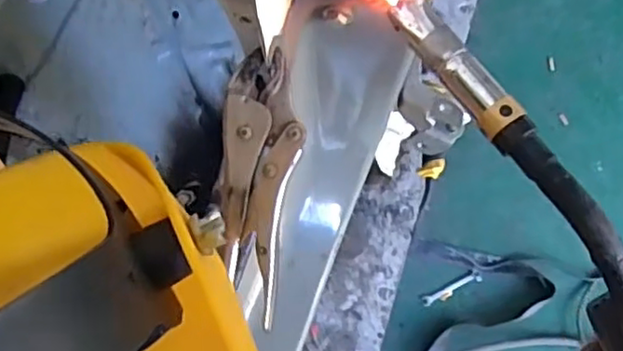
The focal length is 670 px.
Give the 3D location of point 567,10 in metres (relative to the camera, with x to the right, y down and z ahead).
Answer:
(0.721, -0.464, 1.875)

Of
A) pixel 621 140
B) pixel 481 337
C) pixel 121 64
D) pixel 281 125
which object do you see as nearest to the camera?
pixel 281 125

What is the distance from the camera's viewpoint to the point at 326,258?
645 millimetres

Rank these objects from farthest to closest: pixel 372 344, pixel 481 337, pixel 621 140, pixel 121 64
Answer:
pixel 621 140 > pixel 481 337 > pixel 372 344 > pixel 121 64

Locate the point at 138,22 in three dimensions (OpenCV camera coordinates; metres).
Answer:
(-0.206, -0.181, 0.790)

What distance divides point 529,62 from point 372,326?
104.8 centimetres

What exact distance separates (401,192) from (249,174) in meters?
0.814

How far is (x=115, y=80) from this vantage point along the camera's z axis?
0.800m

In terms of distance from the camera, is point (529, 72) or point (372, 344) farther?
point (529, 72)

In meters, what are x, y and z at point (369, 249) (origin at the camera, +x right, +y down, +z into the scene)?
(0.099, 0.128, 1.142)

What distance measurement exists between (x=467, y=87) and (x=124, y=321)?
24.3 cm

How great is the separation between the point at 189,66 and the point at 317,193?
0.251 meters

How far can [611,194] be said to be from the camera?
1.727 metres

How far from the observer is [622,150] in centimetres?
179.3

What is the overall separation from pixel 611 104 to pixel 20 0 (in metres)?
1.560

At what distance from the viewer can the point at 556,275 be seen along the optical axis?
5.437 feet

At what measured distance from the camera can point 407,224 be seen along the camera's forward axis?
1.161 meters

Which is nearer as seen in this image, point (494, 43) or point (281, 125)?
point (281, 125)

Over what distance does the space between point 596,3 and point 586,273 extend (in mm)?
775

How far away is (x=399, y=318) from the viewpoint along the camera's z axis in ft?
5.315

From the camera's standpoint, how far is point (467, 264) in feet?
5.435

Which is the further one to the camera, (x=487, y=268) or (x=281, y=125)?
(x=487, y=268)

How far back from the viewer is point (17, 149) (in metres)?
0.788
